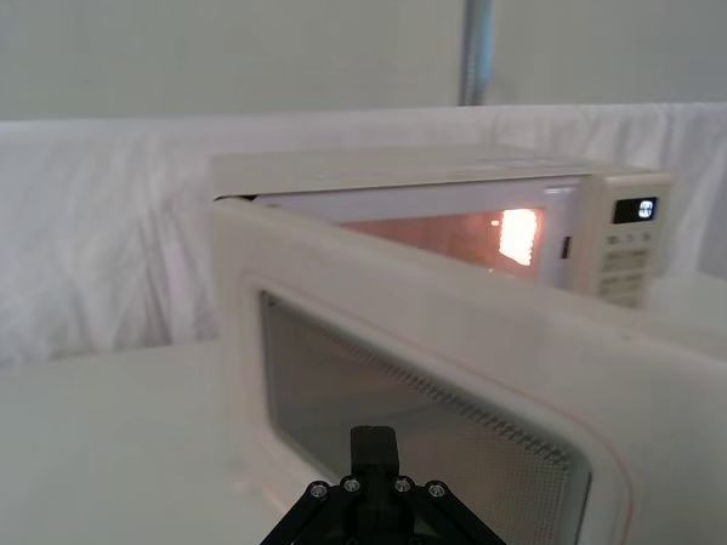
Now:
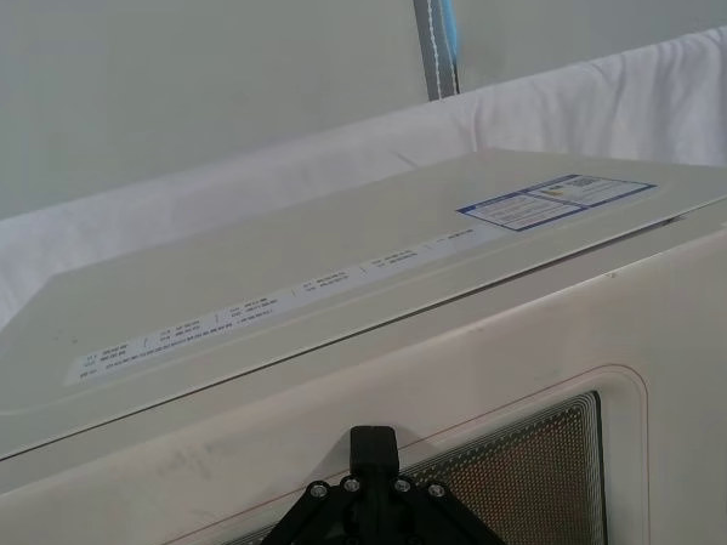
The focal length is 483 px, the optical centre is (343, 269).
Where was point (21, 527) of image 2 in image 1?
[296, 212]
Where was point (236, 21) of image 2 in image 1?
[333, 18]
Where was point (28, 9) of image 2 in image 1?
out of view
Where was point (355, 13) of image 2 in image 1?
[419, 33]
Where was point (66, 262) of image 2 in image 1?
[206, 154]
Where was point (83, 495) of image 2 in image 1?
[321, 207]
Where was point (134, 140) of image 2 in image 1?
[238, 87]
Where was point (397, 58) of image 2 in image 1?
[442, 73]
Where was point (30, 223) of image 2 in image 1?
[189, 122]
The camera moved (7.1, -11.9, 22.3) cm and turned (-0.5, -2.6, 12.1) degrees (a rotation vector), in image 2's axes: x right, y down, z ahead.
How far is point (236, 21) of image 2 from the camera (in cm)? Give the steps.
In image 1: (333, 18)
Lens distortion: small
Without the rotation = (333, 18) rotated by (0.5, 2.6, -12.1) degrees = (302, 19)
Parallax in x = 302 - 236 = 66 px
Pixels from centre = 302 - 343 = -41 px
Depth = (focal length * move right - pixels from centre * move ahead) / parallax = (483 * 7.1 - (-41) * 22.3) / 66 = (3429.3 - (-914.3)) / 66 = 4343.6 / 66 = 65.8 cm
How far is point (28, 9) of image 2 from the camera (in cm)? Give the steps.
In image 1: out of view, so can't triangulate
Depth by eye ~ 60.9 cm
